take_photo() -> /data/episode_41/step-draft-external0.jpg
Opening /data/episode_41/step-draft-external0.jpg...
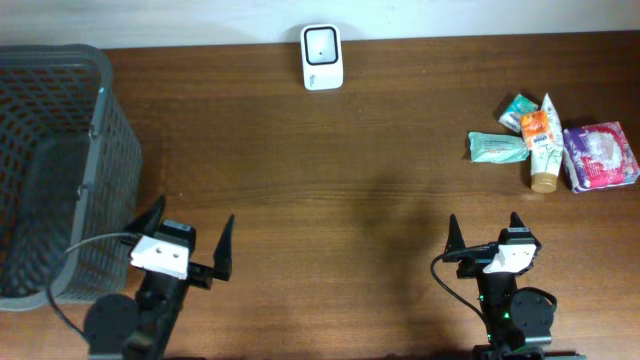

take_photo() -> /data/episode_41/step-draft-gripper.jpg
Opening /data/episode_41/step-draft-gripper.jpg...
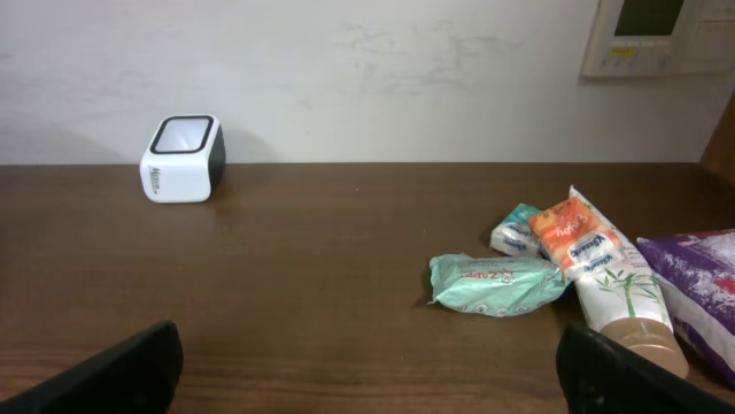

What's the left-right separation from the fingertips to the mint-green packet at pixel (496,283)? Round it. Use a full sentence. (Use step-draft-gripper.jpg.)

Measured left/right from the fingertips, the mint-green packet at pixel (496,283) sits 4 in to the right.

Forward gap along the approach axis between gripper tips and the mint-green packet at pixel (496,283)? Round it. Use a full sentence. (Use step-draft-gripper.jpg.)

In the gripper's forward direction, the gap from the tips to the mint-green packet at pixel (496,283) measures 7 in.

